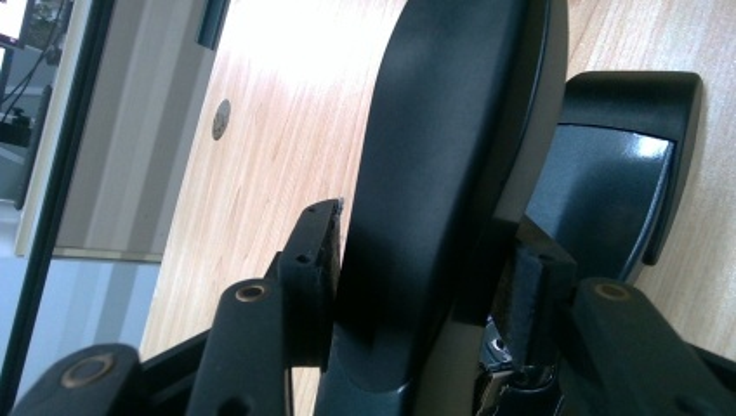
depth check: pixel (292, 250) vs pixel (179, 123), which is farther
Answer in a sentence.
Seen from the camera, of pixel (292, 250) and pixel (179, 123) the further one is pixel (179, 123).
Is pixel (66, 75) at less than 50 cm from the camera? Reply YES or NO.
NO.
What is the Euclidean distance between pixel (292, 250) and pixel (87, 333)? (Unit: centimeters) Answer in a sentence.
Pixel (292, 250) and pixel (87, 333) are 153.9 cm apart.
